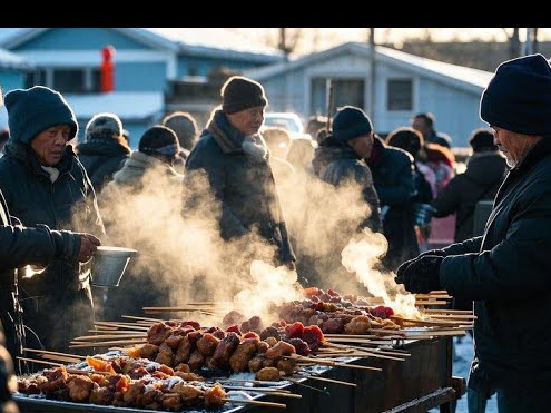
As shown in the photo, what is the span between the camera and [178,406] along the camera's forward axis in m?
4.43

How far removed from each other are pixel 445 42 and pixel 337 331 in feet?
185

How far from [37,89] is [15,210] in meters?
0.70

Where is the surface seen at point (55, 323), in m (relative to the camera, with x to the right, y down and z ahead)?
(-1.23, 0.65, 6.10)

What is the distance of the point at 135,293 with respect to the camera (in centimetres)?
857

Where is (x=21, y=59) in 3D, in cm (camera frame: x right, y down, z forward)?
(-690, -400, 2992)

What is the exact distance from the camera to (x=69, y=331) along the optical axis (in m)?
6.17

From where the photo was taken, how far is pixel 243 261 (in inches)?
308

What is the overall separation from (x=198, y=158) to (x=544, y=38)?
5330 cm

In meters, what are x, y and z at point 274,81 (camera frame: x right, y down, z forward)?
(-0.04, -4.22, 37.38)

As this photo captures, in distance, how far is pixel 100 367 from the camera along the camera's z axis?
499 centimetres

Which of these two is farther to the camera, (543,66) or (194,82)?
(194,82)

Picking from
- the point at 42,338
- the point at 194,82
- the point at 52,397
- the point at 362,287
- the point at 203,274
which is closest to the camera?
the point at 52,397

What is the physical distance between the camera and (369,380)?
18.1 feet

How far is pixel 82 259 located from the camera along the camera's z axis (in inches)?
217

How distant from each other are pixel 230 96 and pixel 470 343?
6092 millimetres

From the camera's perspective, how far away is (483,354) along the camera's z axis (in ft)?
16.3

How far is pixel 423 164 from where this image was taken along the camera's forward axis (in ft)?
46.6

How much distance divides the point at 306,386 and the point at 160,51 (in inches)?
1459

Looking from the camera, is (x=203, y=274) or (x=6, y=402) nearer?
(x=6, y=402)

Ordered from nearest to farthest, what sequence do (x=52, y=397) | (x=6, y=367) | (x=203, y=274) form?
(x=6, y=367) < (x=52, y=397) < (x=203, y=274)

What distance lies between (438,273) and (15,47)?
128 ft

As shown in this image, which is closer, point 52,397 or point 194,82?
point 52,397
